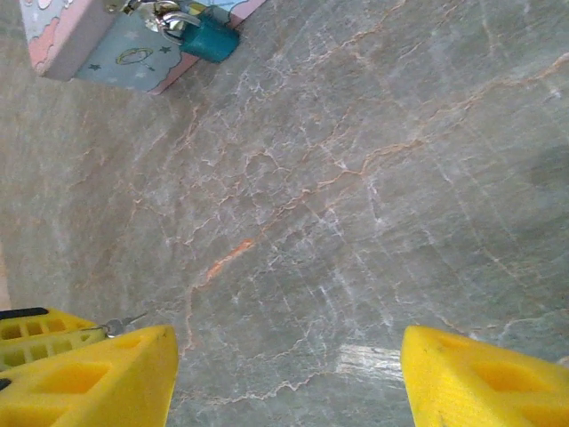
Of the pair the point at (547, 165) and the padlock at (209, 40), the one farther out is the padlock at (209, 40).
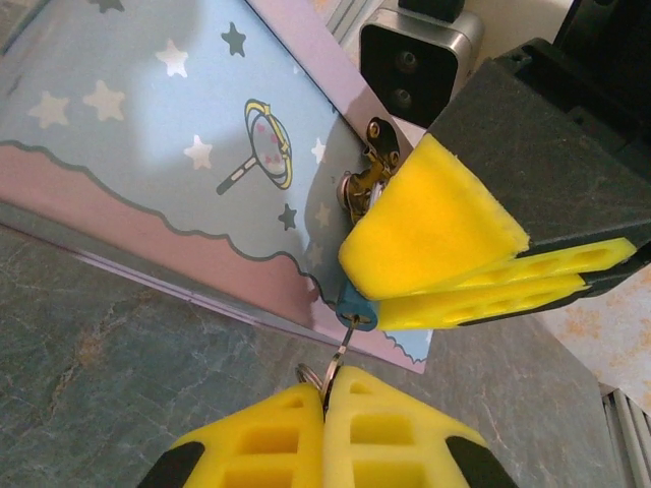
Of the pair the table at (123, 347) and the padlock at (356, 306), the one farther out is the table.
